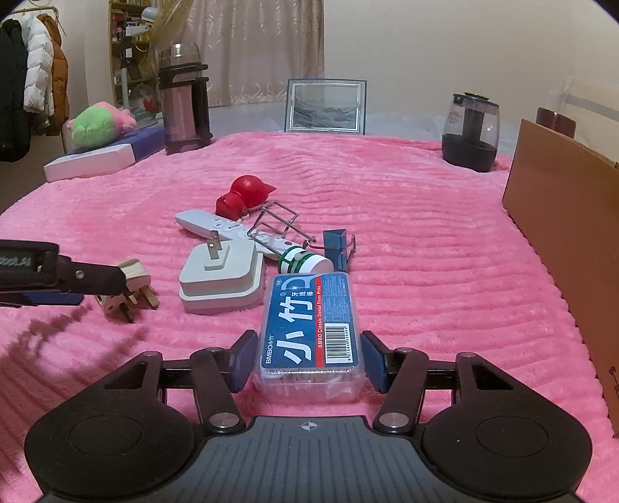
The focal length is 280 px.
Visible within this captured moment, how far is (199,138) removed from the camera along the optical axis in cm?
61.1

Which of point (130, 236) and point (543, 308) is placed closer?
point (543, 308)

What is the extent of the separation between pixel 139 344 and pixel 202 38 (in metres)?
2.277

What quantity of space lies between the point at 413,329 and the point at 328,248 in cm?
9.0

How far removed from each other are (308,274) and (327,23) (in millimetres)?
1274

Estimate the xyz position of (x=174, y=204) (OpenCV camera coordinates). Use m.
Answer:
(-0.179, -0.085, 0.356)

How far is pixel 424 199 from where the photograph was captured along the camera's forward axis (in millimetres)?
334

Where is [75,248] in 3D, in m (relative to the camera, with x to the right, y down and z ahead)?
(-0.293, -0.024, 0.278)

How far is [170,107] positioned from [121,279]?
1.963 ft

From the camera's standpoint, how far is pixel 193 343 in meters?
0.175

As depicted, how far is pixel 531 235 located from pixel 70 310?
0.468 meters

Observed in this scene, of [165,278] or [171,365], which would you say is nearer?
[171,365]

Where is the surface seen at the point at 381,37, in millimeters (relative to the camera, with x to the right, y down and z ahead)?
(313, -983, 919)

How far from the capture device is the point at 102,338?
174 millimetres

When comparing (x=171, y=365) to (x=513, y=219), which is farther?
(x=513, y=219)

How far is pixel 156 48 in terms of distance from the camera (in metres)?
1.270

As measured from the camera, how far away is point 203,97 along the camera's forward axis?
56.6cm

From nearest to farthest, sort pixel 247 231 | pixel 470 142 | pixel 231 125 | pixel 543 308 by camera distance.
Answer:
1. pixel 543 308
2. pixel 247 231
3. pixel 470 142
4. pixel 231 125

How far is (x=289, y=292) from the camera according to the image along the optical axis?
0.177 metres

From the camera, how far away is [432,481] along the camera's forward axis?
0.036 metres

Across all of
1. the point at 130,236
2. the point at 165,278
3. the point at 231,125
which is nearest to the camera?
the point at 165,278

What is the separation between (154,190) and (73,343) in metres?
0.313

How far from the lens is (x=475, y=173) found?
0.435 metres
